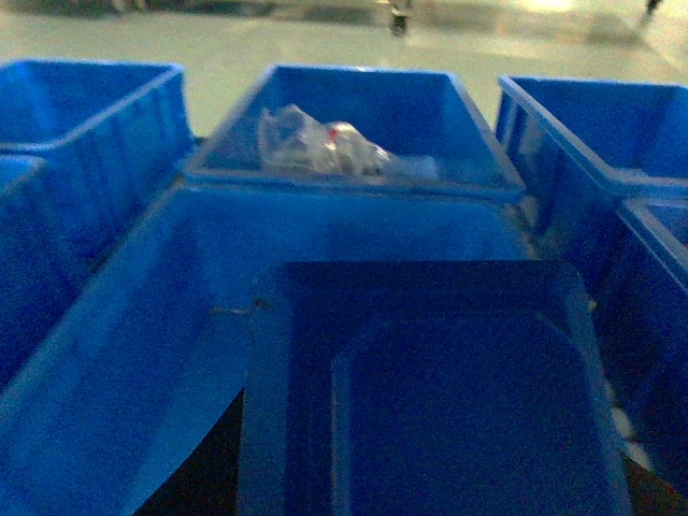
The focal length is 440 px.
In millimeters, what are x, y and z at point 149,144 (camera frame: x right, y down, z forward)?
(-337, -206, 713)

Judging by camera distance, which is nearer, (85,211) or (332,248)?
(332,248)

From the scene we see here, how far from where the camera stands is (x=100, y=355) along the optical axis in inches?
11.43

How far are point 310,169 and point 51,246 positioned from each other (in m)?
0.328

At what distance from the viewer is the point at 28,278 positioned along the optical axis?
43.9cm

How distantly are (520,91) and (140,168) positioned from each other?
2.065 ft

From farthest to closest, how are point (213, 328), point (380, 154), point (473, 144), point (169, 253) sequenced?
1. point (380, 154)
2. point (473, 144)
3. point (213, 328)
4. point (169, 253)

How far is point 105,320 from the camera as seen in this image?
296 mm

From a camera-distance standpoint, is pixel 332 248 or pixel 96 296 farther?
pixel 332 248

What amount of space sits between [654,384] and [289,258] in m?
0.361

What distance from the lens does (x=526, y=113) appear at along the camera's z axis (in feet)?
2.272

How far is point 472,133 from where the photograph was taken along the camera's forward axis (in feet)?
1.986

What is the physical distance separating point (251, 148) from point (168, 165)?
0.773 feet

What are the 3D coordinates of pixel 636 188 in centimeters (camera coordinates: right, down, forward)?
(28.3, -8.1, 43.1)

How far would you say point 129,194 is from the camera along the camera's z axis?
65.5 centimetres

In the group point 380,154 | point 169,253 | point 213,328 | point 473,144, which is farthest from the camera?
point 380,154

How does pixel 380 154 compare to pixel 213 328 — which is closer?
pixel 213 328

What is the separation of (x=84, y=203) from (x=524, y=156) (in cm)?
64.1

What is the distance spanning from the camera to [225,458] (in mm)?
68

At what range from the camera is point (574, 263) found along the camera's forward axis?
514 millimetres

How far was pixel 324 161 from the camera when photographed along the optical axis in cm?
64.1

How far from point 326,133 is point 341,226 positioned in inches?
11.94

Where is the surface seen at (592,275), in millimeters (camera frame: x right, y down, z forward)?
(269, 7, 488)
